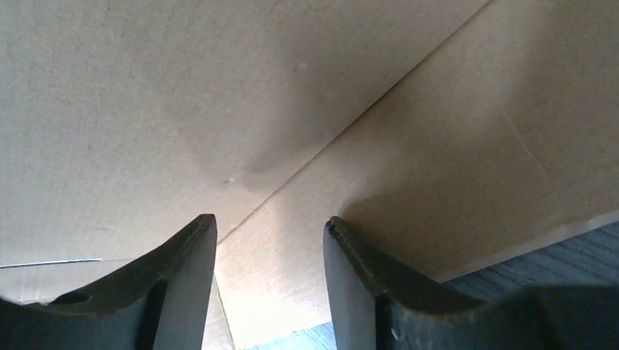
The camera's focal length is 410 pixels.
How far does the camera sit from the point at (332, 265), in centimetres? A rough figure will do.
13 centimetres
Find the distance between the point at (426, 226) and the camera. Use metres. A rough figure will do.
0.12 metres
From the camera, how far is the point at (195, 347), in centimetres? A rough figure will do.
11 centimetres
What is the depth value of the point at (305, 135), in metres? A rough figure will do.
0.13 metres
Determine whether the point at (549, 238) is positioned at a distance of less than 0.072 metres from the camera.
nope
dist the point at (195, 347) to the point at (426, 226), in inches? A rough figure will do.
3 inches
